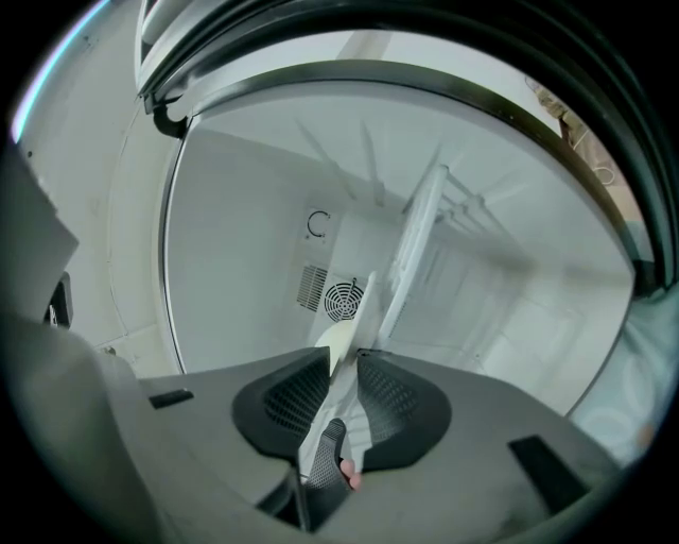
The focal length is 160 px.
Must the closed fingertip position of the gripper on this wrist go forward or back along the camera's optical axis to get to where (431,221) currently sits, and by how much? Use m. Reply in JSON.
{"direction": "back", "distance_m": 0.026}

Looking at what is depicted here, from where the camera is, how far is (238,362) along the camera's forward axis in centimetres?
23.2

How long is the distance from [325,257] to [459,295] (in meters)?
0.246

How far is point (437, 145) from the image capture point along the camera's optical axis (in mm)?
62

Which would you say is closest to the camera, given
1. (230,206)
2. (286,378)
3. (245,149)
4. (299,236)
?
(286,378)

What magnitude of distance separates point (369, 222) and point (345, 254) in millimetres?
67

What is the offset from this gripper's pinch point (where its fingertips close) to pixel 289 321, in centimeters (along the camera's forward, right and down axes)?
(22.2, -10.1, 5.9)

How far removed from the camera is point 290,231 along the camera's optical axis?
10.59 inches

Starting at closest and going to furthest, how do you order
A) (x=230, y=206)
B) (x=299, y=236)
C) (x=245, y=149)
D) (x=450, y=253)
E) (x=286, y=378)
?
(x=286, y=378), (x=245, y=149), (x=230, y=206), (x=450, y=253), (x=299, y=236)

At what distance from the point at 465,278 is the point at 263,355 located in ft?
1.375

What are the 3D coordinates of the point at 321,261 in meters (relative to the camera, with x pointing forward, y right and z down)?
(0.286, -0.031, -0.013)

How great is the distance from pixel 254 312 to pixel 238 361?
96 millimetres

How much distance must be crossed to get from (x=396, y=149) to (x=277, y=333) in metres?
0.383

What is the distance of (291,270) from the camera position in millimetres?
304

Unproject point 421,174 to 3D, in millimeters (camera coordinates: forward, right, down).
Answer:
(95, 58, -66)

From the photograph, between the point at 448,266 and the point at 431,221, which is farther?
the point at 448,266

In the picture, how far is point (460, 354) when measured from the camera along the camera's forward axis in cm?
24.1

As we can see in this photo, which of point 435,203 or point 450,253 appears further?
point 450,253

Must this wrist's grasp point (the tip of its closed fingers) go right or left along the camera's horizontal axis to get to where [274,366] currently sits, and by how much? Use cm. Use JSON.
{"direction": "left", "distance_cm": 2.7}

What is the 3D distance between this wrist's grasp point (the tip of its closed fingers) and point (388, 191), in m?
0.153

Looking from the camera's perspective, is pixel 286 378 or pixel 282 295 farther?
pixel 282 295

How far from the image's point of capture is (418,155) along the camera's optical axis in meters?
0.077

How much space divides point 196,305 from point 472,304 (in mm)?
404

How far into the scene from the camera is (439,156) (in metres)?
0.070

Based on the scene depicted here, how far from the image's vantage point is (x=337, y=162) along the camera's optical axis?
11.9 cm

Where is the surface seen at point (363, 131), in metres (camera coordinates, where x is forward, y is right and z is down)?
(0.072, 0.013, -0.077)

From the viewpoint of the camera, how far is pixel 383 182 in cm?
13.3
